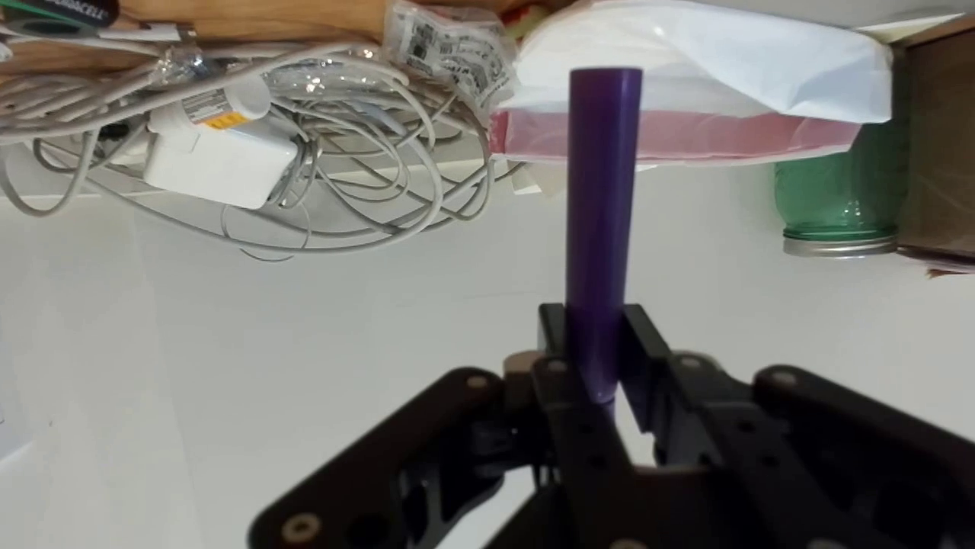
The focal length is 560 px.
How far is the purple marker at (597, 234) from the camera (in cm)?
14.0
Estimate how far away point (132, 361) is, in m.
0.470
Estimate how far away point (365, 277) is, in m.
0.514
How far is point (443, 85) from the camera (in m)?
0.319
